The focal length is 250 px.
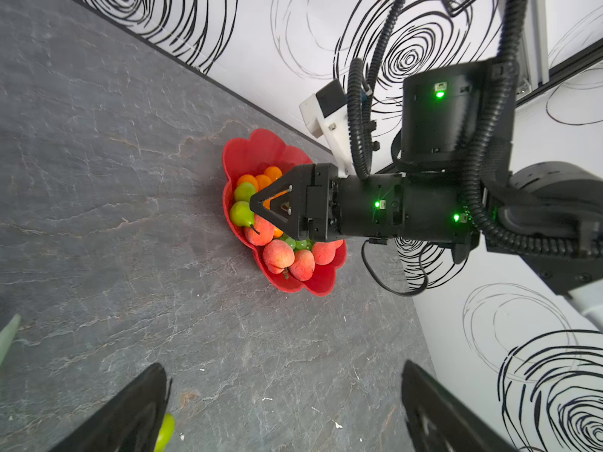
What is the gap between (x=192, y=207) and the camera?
12.46 inches

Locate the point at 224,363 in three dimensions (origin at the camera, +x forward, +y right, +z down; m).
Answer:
(0.276, -0.086, 0.144)

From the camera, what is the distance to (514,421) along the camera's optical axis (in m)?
0.591

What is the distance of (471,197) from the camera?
181 millimetres

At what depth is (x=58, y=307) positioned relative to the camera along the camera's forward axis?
194 millimetres

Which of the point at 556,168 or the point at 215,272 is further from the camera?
the point at 215,272

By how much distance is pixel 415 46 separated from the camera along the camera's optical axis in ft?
1.694

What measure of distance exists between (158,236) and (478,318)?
746 mm

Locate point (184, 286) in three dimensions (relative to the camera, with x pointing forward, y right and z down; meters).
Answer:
(0.274, -0.132, 0.063)

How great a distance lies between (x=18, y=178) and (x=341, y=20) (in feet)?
1.605

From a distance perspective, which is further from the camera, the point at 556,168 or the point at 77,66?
the point at 77,66

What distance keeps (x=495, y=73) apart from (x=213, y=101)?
382mm

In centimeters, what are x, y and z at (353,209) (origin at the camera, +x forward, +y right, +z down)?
(23.7, 4.7, -1.3)

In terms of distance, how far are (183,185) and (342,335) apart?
33.9 centimetres

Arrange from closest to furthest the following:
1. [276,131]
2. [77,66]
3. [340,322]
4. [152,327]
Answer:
1. [152,327]
2. [77,66]
3. [340,322]
4. [276,131]

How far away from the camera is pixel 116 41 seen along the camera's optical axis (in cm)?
32.3

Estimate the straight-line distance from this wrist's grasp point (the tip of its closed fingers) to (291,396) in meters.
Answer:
0.277

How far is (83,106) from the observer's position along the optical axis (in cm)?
26.4

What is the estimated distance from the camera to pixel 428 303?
74.2 centimetres

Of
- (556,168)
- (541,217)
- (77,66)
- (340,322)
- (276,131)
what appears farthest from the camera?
(276,131)

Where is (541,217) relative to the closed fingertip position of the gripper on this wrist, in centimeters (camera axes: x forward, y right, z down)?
(6.6, 14.8, -5.7)

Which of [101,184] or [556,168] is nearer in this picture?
[556,168]

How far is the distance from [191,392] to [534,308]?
72.2 centimetres

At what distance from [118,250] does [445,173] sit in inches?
12.01

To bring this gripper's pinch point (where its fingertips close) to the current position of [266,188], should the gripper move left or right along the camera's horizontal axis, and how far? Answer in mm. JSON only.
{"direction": "left", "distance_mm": 31}

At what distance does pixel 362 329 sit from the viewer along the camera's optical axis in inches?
19.36

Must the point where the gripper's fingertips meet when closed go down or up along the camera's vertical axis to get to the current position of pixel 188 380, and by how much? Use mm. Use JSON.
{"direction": "down", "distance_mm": 92}
